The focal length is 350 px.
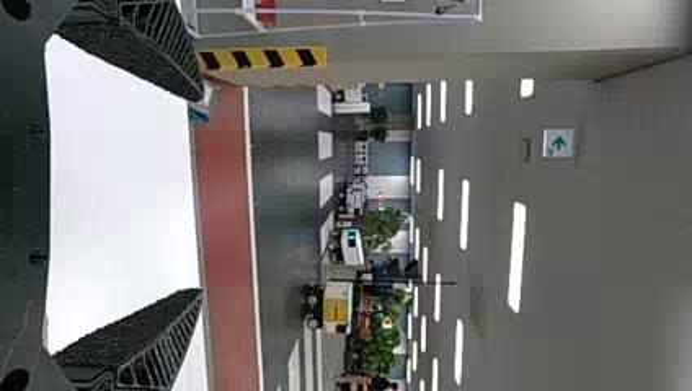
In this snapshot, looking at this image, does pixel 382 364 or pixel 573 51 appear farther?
pixel 382 364

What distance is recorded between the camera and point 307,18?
190.0cm

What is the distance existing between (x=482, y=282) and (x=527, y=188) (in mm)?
2168

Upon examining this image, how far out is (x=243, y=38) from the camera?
194.4cm

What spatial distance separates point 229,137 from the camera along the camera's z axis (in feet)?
8.79

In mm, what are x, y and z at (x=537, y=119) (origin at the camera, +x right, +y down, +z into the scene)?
(1927, -749, 3536)

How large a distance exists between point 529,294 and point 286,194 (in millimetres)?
2953

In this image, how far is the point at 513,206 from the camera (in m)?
4.18

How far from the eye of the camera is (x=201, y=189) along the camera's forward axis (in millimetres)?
2259

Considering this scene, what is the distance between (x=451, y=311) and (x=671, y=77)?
20.936 ft

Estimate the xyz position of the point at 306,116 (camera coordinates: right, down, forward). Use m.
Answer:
(-0.624, -1.207, 5.499)

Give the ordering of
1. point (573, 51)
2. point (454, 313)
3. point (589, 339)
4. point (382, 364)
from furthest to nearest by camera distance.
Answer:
point (382, 364)
point (454, 313)
point (589, 339)
point (573, 51)

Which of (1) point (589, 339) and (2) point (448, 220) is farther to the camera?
(2) point (448, 220)

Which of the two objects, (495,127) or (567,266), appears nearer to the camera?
(567,266)

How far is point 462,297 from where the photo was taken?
6570 millimetres

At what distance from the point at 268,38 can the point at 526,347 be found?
393.2 cm

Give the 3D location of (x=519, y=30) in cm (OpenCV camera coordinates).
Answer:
(90.7, -85.8, 183.1)

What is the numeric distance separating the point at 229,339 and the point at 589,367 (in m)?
2.76

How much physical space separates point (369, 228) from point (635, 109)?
7.46m

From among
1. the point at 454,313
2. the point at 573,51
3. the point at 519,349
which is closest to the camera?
the point at 573,51

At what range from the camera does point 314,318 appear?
5504mm

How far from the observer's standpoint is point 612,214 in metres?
2.40

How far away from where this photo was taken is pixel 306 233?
17.979ft
